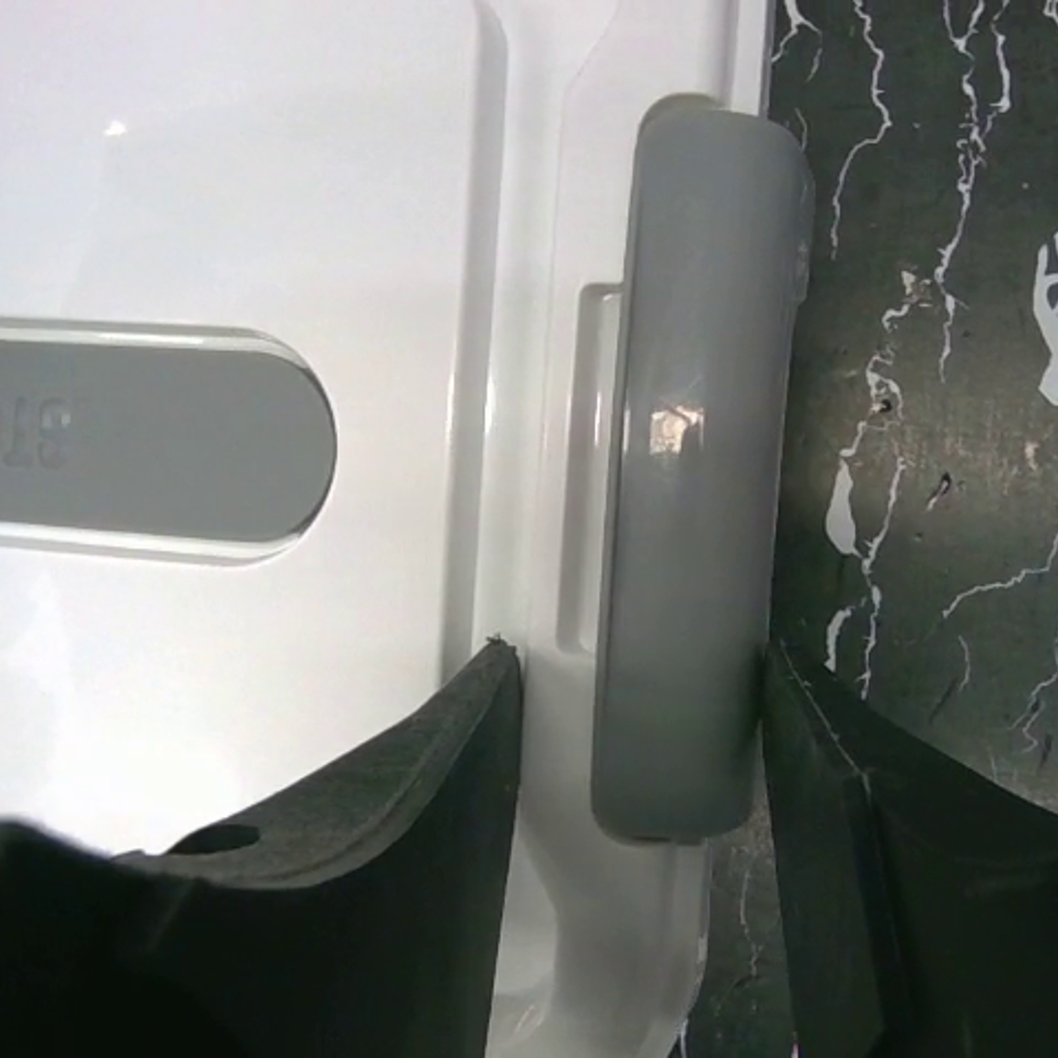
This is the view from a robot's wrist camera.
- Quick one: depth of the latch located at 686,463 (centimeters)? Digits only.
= 14
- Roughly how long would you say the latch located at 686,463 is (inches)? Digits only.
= 4
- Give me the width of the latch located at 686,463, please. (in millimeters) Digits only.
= 25
